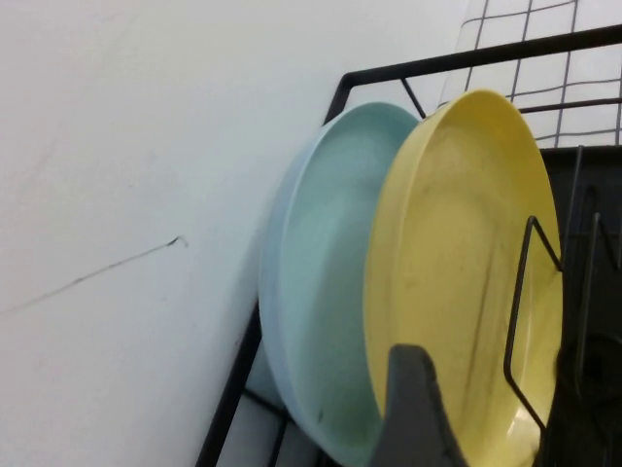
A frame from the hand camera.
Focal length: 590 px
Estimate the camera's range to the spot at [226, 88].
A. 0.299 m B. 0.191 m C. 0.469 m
A. 0.299 m
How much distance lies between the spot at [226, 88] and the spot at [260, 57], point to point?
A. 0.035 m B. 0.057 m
A. 0.035 m
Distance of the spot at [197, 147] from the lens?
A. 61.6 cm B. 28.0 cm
B. 28.0 cm
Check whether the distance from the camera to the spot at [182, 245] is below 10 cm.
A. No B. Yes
A. No
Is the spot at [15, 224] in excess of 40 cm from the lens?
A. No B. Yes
A. No
